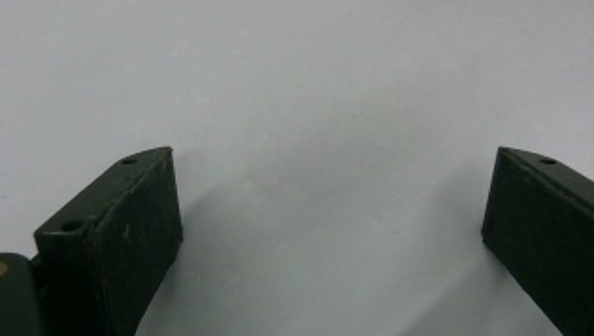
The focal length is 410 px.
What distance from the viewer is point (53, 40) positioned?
0.513 feet

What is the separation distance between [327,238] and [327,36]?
0.077m

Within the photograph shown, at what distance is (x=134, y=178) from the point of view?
8.6 cm

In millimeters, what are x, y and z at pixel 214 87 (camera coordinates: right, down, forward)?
(-30, -29, 150)

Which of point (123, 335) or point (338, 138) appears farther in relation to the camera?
point (338, 138)

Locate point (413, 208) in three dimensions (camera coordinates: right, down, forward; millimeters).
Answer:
(39, 14, 136)

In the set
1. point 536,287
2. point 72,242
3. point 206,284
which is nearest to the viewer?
point 72,242

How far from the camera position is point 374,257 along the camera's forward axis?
0.428 ft

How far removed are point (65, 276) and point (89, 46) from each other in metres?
0.114

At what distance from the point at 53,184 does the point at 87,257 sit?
8.5 centimetres

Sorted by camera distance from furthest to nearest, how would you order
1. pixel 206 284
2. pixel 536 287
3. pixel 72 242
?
pixel 206 284
pixel 536 287
pixel 72 242

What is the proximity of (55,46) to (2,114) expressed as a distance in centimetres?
3.1

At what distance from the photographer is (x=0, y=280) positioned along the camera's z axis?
2.56 inches

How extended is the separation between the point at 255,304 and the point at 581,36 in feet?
0.519

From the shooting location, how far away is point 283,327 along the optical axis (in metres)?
0.124

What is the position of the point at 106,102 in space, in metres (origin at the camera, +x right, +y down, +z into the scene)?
(-0.068, -0.023, 0.148)

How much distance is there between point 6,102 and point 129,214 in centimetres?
10.3

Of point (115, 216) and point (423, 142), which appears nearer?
point (115, 216)

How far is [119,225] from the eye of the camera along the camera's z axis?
77 mm

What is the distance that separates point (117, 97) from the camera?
0.149m

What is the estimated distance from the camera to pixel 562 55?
155 mm

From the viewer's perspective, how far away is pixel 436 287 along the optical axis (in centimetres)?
12.7
